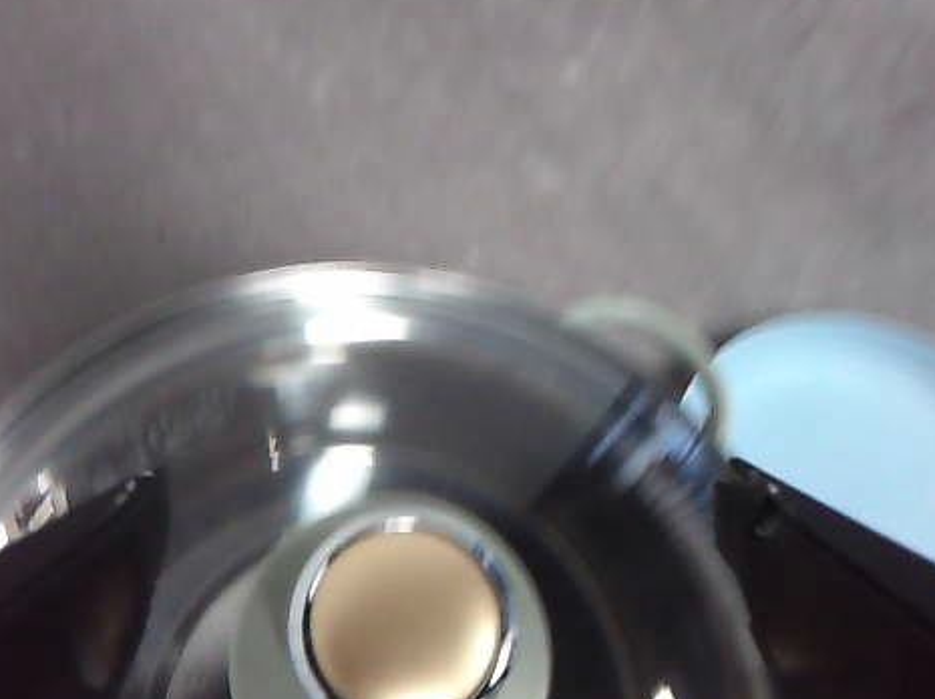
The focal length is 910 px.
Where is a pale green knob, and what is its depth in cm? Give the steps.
Location: (401, 639)
Endpoints: (330, 691), (474, 563)
Size in the image = √((474 − 330)² + (691 − 563)²) = 193 px
Physical size ≈ 3.8 cm
Depth = focal length × physical size / size in the image = 910 × 3.8 / 193 = 17.9 cm
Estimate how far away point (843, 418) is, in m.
0.454
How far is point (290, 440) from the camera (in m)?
0.293
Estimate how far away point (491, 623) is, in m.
0.189
